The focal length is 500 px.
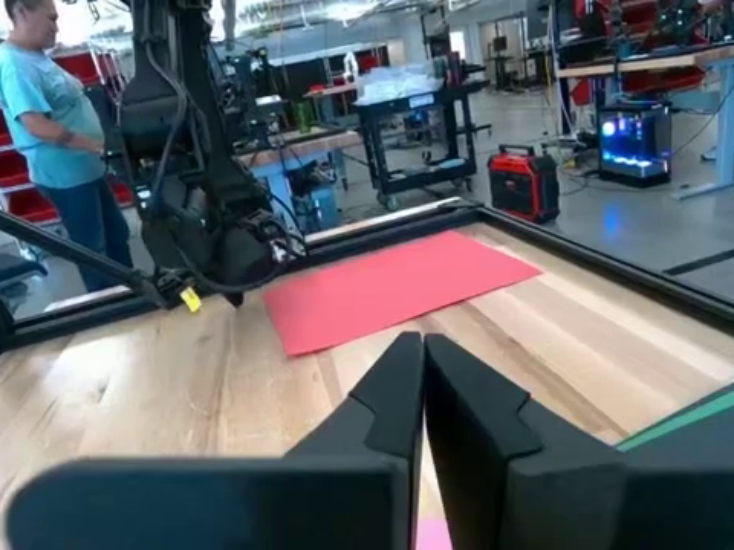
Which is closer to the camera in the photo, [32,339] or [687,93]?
[32,339]

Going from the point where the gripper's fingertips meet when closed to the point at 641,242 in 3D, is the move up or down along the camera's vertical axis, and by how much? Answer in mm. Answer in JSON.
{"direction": "up", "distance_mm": 193}

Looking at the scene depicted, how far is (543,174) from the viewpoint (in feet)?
10.113

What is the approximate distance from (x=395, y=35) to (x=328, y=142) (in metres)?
2.555

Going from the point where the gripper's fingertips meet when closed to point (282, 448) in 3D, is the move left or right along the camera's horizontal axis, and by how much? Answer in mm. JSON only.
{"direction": "left", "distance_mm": 79}

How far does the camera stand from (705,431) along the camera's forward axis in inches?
11.89

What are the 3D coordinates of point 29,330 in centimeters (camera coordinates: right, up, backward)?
(-47.7, -7.9, -71.1)

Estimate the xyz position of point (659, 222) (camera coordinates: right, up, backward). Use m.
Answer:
(1.666, 0.300, -2.750)

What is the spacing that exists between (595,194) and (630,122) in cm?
53.0

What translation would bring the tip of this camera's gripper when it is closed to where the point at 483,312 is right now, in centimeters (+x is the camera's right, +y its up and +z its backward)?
(10.7, -2.0, -39.8)

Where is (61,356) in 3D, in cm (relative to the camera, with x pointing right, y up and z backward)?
(-39.0, -10.5, -64.2)

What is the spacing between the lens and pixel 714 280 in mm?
2071

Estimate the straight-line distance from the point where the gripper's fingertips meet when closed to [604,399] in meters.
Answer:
0.297

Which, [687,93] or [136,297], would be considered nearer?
[136,297]

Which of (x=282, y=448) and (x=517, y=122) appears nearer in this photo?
(x=282, y=448)

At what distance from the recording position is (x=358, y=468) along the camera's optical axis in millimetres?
36

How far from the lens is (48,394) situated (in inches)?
21.86

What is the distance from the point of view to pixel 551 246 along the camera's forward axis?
2.016 feet

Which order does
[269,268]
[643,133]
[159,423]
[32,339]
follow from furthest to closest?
[643,133]
[32,339]
[269,268]
[159,423]

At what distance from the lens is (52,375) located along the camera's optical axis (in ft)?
1.967

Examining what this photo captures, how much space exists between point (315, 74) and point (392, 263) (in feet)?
11.337

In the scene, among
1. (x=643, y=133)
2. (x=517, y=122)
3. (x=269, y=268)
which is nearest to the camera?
(x=269, y=268)

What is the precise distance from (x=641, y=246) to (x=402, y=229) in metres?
2.198

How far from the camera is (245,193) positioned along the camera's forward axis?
591 millimetres

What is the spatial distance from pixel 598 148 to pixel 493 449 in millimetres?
4080

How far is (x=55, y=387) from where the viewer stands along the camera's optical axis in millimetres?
567

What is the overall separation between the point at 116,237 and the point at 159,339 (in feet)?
7.036
